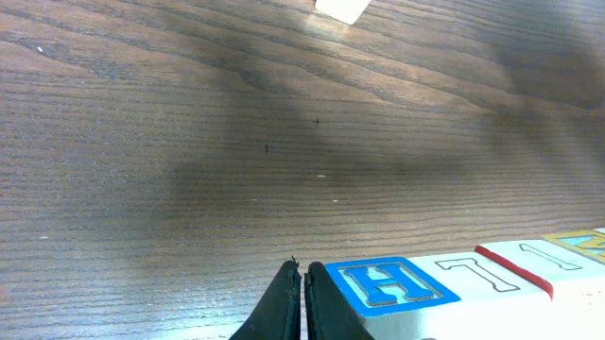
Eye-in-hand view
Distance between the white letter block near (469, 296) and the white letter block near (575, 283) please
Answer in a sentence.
In the real scene, the white letter block near (469, 296) and the white letter block near (575, 283) are separated by 3.6 cm, point to point.

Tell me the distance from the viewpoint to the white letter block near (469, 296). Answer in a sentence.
The estimated depth of the white letter block near (469, 296) from the camera is 8.6 cm.

